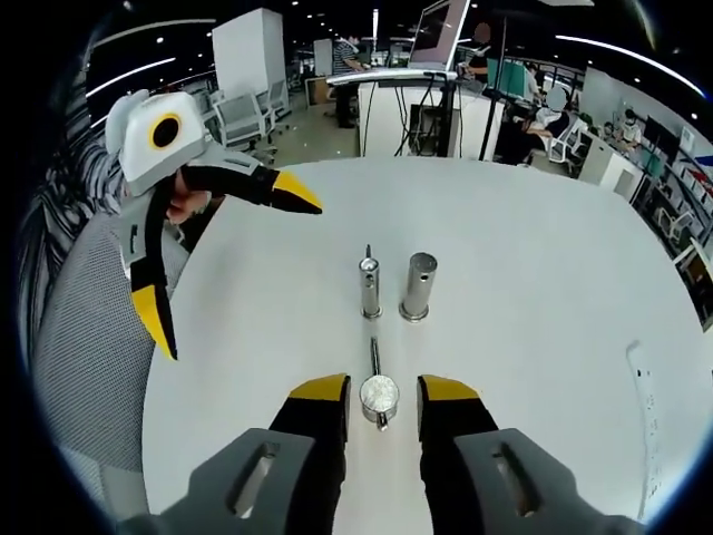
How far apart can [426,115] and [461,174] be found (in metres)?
2.355

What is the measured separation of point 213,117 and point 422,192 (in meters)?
2.867

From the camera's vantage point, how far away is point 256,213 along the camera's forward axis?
1.035 ft

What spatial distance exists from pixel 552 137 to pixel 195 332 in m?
2.585

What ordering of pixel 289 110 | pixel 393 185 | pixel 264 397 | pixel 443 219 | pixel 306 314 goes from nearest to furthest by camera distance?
pixel 264 397, pixel 306 314, pixel 443 219, pixel 393 185, pixel 289 110

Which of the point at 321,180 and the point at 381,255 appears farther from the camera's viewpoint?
the point at 321,180

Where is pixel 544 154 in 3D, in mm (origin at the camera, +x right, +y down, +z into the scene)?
(1627, -1117, 1554)

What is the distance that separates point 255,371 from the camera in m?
0.173

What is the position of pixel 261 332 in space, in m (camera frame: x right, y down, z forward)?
(-0.101, 0.055, 0.197)

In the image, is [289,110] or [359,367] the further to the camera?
[289,110]

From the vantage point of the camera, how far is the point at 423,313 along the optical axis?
0.202 meters

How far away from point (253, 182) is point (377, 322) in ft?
0.525

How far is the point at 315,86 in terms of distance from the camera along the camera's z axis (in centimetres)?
343.9

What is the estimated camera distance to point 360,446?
5.38 inches

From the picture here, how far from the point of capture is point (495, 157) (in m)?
1.790

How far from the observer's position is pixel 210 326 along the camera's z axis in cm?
19.9

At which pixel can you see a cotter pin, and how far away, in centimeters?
(377, 358), 18.0 centimeters

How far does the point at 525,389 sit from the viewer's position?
15.3 centimetres
